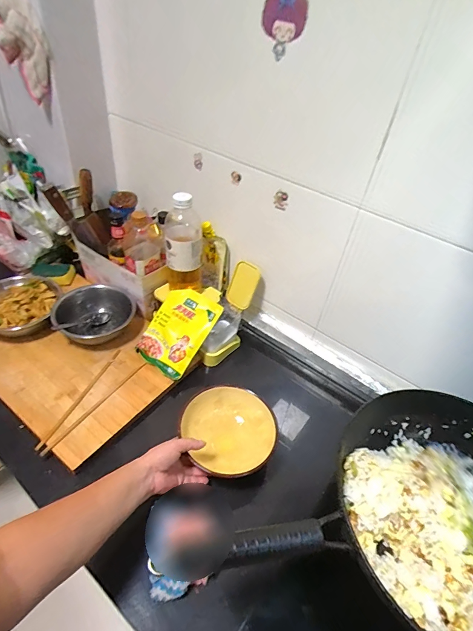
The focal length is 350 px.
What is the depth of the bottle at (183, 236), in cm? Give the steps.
Endpoints: (183, 192), (182, 289)
True size ≈ 21.8 cm
Size in the image = √((183 − 182)² + (289 − 192)²) = 97 px
Distance from the camera = focal length × true size / size in the image = 350 × 21.8 / 97 = 78.7 cm
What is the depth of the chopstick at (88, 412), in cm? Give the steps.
Endpoints: (41, 456), (144, 363)
True size ≈ 27.4 cm
Size in the image = √((144 − 41)² + (456 − 363)²) = 139 px
Distance from the camera = focal length × true size / size in the image = 350 × 27.4 / 139 = 69.0 cm
